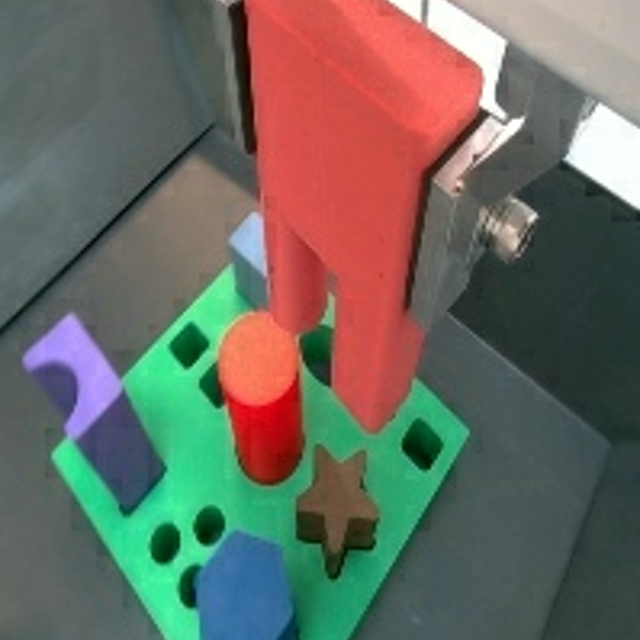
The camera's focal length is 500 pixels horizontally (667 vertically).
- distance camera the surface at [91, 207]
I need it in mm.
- 521 millimetres
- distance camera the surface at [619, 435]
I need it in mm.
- 435 millimetres
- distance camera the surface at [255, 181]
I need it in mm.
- 564 millimetres
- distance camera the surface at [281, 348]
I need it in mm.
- 306 millimetres
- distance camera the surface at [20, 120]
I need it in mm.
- 483 millimetres
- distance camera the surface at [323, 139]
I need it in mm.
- 125 millimetres
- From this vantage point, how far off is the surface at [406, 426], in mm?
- 393 millimetres
